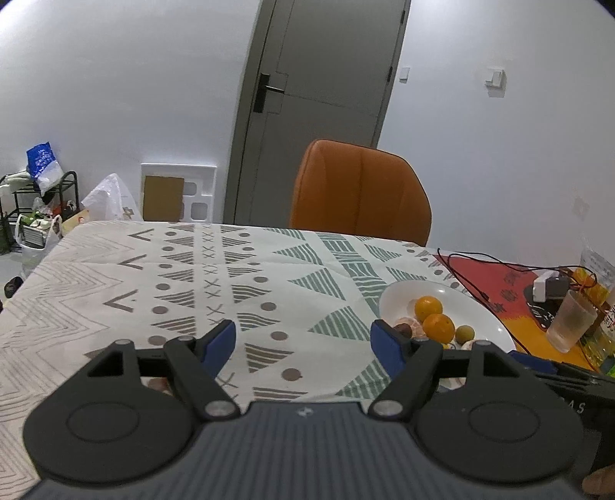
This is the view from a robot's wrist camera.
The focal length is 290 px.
distance from camera to the plate @ (x=477, y=312): 352 millimeters
farther target (the patterned tablecloth @ (x=215, y=277), the charger @ (x=548, y=287)): the charger
distance between the point at (x=102, y=182) and the patterned tablecloth @ (x=215, y=277): 1377 millimeters
3D distance between the point at (x=158, y=42) and the charger @ (x=548, y=287): 1907 millimeters
the orange chair @ (x=361, y=196) depth estimate: 816 millimeters
